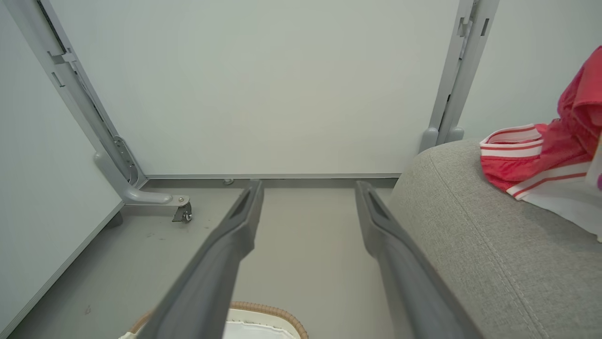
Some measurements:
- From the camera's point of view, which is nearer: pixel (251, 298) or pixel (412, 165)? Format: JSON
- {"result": "pixel (412, 165)"}
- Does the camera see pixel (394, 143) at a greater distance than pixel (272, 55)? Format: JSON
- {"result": true}
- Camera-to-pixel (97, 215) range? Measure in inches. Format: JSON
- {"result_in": 24.5}
